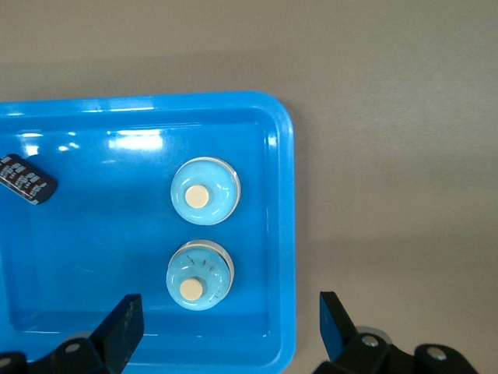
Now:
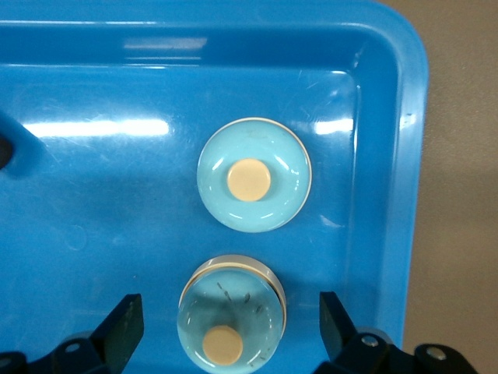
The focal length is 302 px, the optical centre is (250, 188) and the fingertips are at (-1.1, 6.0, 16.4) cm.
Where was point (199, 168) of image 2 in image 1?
[171, 190]
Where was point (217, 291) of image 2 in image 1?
[187, 260]
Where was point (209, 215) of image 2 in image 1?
[180, 216]
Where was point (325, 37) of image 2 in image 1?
[236, 111]
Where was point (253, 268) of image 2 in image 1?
[209, 246]
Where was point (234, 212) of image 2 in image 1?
[193, 214]
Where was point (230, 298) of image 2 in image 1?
[194, 263]
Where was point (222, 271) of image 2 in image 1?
[190, 249]
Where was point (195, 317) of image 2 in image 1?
[175, 275]
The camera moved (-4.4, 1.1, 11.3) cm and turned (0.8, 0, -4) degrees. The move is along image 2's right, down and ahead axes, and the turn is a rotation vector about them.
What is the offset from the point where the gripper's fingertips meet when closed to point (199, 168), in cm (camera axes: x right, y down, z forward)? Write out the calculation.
In image 1: (171, 190)
Lens distortion: small
Corrected for the turn = (171, 190) rotated by (-0.8, 0, 4) degrees = (171, 189)
Parallax in x = 171 − 199 = -28 px
Pixels from centre = 171 − 250 = -79 px
Depth = (focal length × move right − pixels from centre × move ahead) / parallax = (302 × (-4.4) − (-79) × 11.3) / (-28) = (-1328.8 − (-892.7)) / (-28) = -436.1 / (-28) = 15.6 cm
Right of the camera = (x − centre x) × depth / focal length = (199 − 250) × 15.6 / 302 = -2.6 cm
Down from the camera = (y − centre y) × depth / focal length = (168 − 188) × 15.6 / 302 = -1.0 cm
Offset = (right, down, depth) − fingertips = (-2.6, -1.0, 15.6) − (-1.1, 6.0, 16.4) = (-1.5, -7.0, -0.8) cm
Between the fingers? no
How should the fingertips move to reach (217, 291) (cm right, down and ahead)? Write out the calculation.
In image 1: (187, 260)
Lens distortion: small
Corrected for the turn = (187, 260) rotated by (-0.8, 0, 4) degrees = (182, 260)
Parallax in x = 182 − 217 = -35 px
Pixels from centre = 182 − 250 = -68 px
Depth = (focal length × move right − pixels from centre × move ahead) / parallax = (302 × (-4.4) − (-68) × 11.3) / (-35) = (-1328.8 − (-768.4)) / (-35) = -560.4 / (-35) = 16.0 cm
Right of the camera = (x − centre x) × depth / focal length = (217 − 250) × 16.0 / 302 = -1.7 cm
Down from the camera = (y − centre y) × depth / focal length = (291 − 188) × 16.0 / 302 = 5.5 cm
Offset = (right, down, depth) − fingertips = (-1.7, 5.5, 16.0) − (-1.1, 6.0, 16.4) = (-0.6, -0.5, -0.4) cm
Between the fingers? yes
